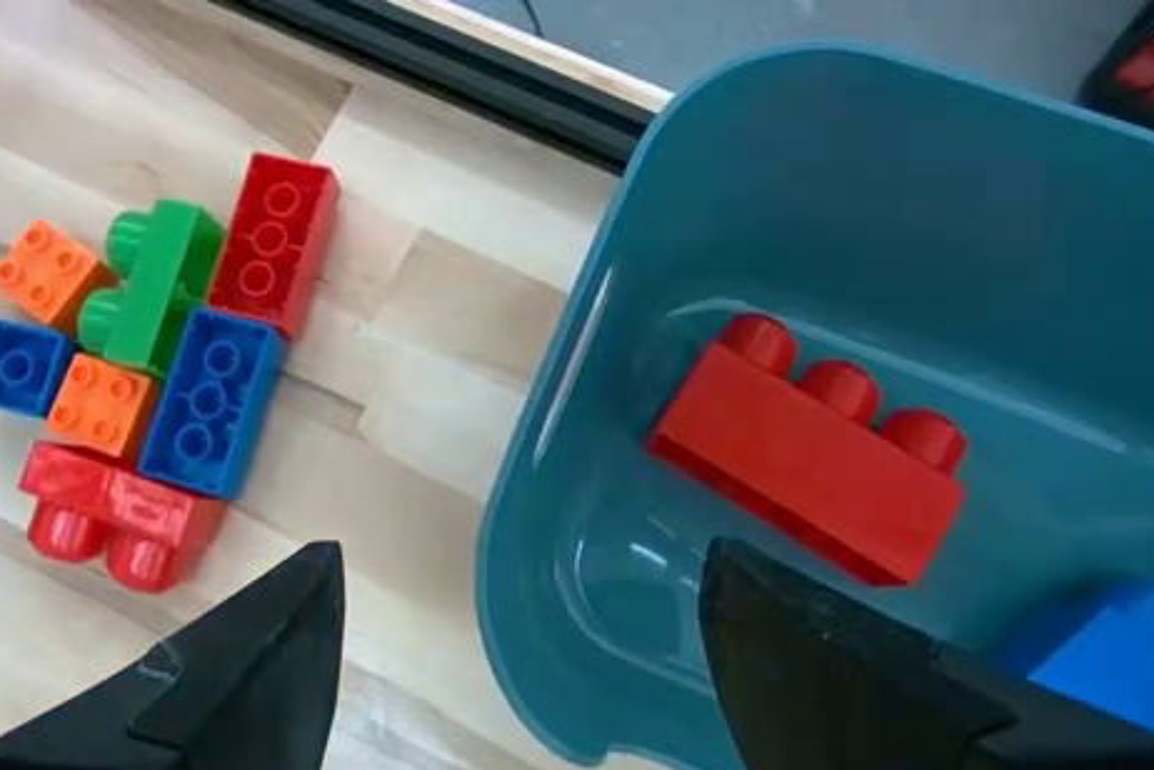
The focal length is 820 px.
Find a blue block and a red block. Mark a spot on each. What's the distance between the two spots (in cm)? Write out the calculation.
Blue block: pixel (1115, 663), depth ≈ 25.1 cm
Red block: pixel (805, 451), depth ≈ 26.4 cm
Difference in the image plane ≈ 11.4 cm
Depth difference = 26.4 − 25.1 = 1.3 cm
Straight-line distance = √(difference in the image plane² + depth difference²) = √(11.4² + 1.3²) = 11.5 cm
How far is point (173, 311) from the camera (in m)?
0.293
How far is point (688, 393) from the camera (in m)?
0.269
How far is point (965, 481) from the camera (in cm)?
29.1
